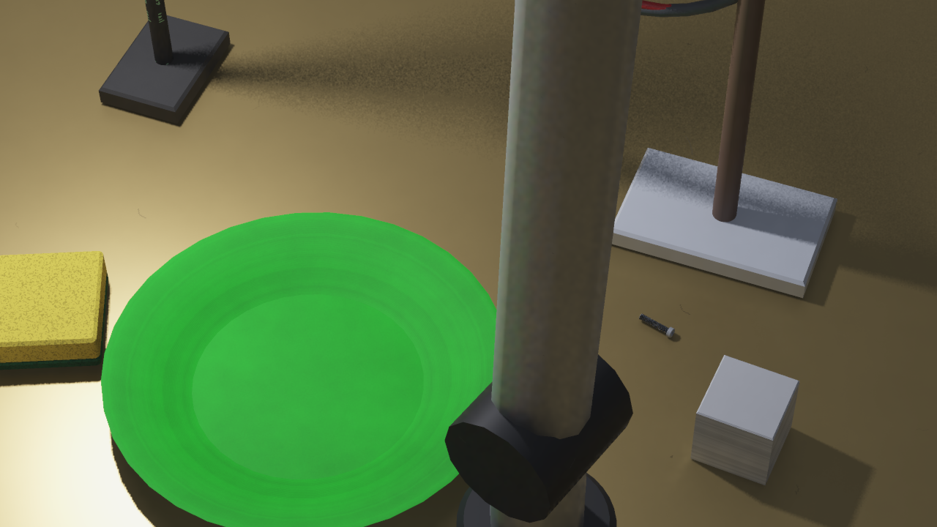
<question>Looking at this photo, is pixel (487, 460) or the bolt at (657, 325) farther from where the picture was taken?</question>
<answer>the bolt at (657, 325)</answer>
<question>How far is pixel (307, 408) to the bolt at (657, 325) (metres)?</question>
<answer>0.22m</answer>
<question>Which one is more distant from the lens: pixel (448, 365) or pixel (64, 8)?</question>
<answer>pixel (64, 8)</answer>
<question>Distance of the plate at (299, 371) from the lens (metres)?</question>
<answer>1.25m</answer>
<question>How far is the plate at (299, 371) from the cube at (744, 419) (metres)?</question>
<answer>0.27m</answer>
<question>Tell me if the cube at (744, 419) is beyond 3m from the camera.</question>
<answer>no</answer>
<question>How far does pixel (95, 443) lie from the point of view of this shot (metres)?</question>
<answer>1.22m</answer>
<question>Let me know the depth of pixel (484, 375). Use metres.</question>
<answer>1.23m</answer>
